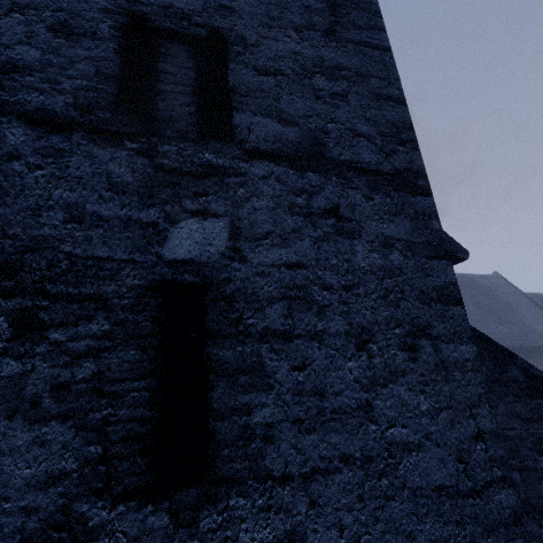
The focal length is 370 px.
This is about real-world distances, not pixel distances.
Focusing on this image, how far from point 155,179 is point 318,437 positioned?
1.44 m

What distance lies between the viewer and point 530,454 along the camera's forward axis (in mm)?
4512

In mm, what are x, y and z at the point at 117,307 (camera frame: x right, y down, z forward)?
(-668, 152, 1537)

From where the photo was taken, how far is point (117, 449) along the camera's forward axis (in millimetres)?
1381

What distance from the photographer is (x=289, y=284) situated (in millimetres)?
1879

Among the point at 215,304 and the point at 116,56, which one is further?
the point at 116,56

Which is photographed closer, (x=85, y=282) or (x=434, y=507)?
(x=85, y=282)

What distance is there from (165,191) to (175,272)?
43 cm

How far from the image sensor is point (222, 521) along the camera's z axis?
144 centimetres

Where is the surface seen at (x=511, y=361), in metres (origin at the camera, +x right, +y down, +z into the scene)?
(2.89, 1.08, 4.77)

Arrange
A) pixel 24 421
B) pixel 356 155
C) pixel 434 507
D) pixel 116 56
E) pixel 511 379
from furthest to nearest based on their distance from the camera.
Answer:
pixel 511 379 > pixel 356 155 > pixel 116 56 > pixel 434 507 > pixel 24 421

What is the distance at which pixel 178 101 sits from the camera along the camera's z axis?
1988mm

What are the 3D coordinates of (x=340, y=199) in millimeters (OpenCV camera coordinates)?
(393, -426, 2179)

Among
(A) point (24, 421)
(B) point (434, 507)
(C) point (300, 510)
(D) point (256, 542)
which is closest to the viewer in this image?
(A) point (24, 421)

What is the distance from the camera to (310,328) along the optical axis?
1.84 meters

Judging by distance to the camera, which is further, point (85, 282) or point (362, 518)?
point (362, 518)

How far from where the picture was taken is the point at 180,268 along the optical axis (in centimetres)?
169

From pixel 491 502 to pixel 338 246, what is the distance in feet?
4.71

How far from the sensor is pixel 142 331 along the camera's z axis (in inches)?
60.8

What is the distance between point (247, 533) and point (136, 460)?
520 mm

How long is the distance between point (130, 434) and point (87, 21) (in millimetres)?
2165

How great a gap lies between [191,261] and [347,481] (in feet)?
3.94

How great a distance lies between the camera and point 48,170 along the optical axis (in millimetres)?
1607
